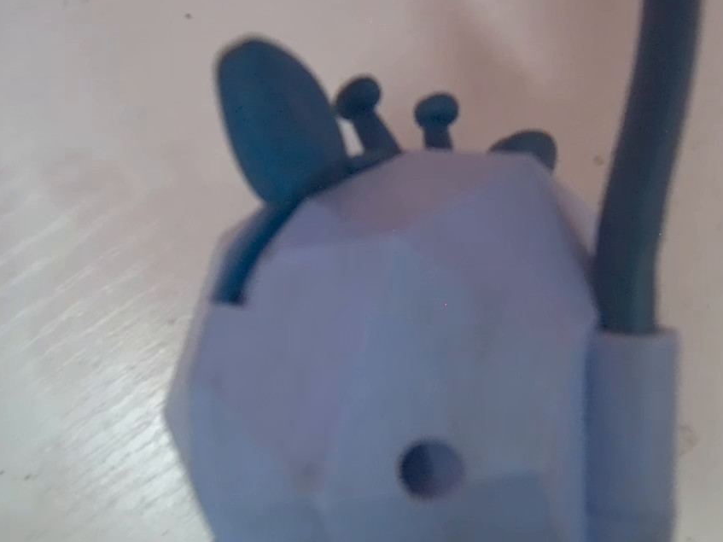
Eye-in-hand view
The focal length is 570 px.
The depth of the spot at pixel column 405, row 8 is eleven centimetres.
The range from the camera to the spot at pixel column 163, row 249 is twelve centimetres.
From the lens, the spot at pixel column 34, row 254 is about twelve centimetres away.
The actual distance between the spot at pixel column 405, row 8 and the spot at pixel column 163, row 249 is close to seven centimetres.
In the real scene, the spot at pixel column 34, row 254 and the spot at pixel column 39, row 27 are separated by four centimetres, point to point.
